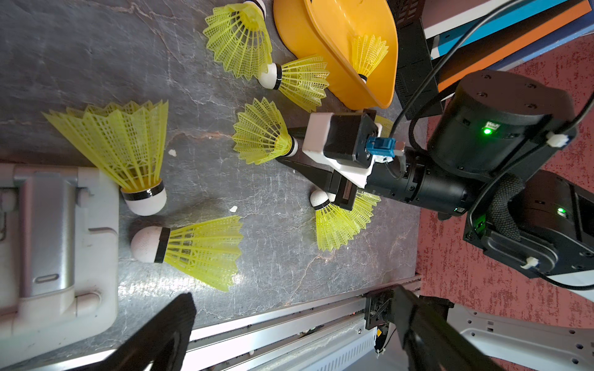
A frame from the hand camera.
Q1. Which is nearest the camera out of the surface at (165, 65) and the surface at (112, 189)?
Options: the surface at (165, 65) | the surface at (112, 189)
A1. the surface at (112, 189)

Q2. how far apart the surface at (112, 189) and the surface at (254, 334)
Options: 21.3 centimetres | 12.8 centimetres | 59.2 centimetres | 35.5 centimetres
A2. 21.3 centimetres

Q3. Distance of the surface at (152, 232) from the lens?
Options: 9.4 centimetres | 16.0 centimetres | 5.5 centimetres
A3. 16.0 centimetres

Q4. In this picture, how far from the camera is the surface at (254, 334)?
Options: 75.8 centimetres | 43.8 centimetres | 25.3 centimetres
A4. 25.3 centimetres

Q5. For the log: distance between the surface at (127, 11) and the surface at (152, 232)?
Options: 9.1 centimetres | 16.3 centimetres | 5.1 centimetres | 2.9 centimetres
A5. 16.3 centimetres

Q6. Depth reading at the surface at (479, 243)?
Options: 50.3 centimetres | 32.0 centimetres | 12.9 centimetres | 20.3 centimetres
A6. 20.3 centimetres

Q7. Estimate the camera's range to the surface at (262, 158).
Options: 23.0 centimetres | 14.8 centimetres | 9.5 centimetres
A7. 23.0 centimetres

